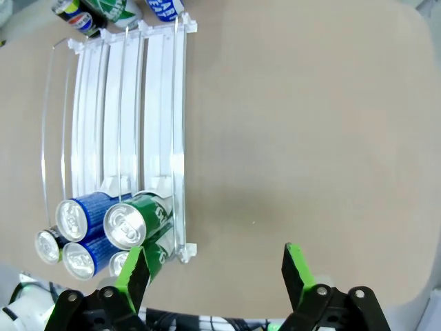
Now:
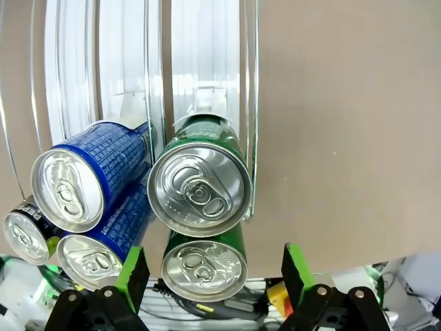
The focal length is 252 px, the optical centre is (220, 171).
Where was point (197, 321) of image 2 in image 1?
out of view
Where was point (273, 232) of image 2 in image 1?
[213, 276]
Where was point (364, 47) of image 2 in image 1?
[275, 139]
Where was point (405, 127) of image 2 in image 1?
[321, 197]
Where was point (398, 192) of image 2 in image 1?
[323, 251]
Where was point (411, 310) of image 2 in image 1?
out of view
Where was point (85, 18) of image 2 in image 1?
[95, 124]
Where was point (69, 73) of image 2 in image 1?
[86, 157]
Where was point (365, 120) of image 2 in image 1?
[279, 194]
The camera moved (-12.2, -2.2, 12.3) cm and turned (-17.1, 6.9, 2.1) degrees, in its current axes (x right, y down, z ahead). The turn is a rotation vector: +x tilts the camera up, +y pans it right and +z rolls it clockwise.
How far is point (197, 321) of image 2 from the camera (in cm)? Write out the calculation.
Match in image 1: out of view, so can't triangulate
Depth ≈ 57.4 cm
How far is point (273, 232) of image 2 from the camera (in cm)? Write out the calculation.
Match in image 1: (213, 276)
Lens distortion: too large to triangulate
Depth ≈ 30.0 cm
